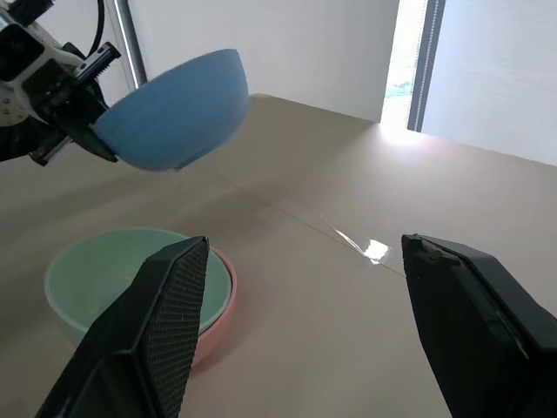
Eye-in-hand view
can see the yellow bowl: no
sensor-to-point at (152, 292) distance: 2.6 inches
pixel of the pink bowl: (211, 338)
